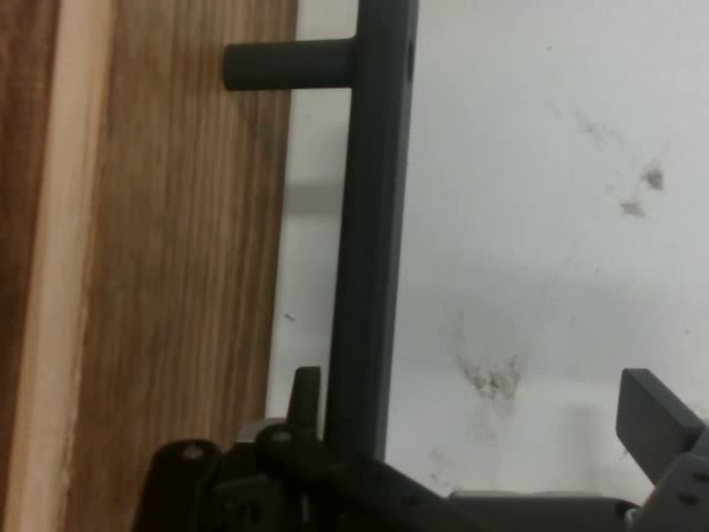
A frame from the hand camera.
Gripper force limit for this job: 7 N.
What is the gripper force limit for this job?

The gripper force limit is 7 N.

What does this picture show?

It shows a close view of a long dark bar with a short post on its side, in front of brown wood and a marked white surface, with parts of a black gripper along the bottom edge.

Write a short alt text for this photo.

A dark bar handle next to a wooden surface and a scuffed white panel, with a black gripper at the bottom.

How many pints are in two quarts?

Four pints

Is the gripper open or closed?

The gripper is open, with its fingers spread apart.

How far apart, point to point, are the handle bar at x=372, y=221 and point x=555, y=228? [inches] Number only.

4.5

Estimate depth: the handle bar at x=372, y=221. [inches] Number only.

6.1

